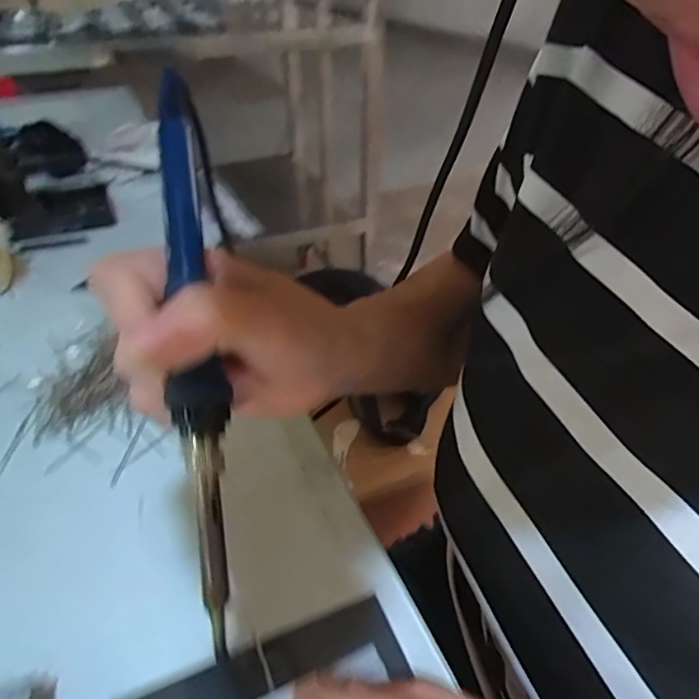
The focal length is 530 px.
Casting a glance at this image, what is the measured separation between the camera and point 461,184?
6.119 ft

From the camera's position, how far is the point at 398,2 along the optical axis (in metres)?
1.20

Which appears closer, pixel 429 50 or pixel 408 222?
pixel 429 50

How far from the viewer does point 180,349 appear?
0.17 m

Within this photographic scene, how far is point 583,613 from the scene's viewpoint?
0.18 metres

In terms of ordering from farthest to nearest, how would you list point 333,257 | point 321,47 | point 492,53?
1. point 333,257
2. point 321,47
3. point 492,53

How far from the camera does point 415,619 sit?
214mm

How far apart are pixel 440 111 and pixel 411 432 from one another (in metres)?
1.14

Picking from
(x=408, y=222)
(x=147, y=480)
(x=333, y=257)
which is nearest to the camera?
(x=147, y=480)

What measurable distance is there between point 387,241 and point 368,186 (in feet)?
1.35

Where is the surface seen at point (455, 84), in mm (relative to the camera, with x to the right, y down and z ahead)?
(283, -709, 1415)

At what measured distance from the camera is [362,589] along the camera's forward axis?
225mm

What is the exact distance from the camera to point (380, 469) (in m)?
0.58

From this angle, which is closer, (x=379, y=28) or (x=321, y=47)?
(x=379, y=28)

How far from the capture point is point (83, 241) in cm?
48.0

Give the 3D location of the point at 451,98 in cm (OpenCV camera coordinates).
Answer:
(27.6, -68.1, 143.5)

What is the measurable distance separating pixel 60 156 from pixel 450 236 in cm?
145.3

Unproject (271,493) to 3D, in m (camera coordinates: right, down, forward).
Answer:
(-0.040, 0.074, 0.271)

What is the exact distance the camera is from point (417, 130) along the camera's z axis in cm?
142.6

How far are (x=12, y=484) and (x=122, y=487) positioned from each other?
0.06 metres

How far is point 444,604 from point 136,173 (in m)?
0.54

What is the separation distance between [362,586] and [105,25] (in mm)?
1084

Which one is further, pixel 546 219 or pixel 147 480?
pixel 147 480
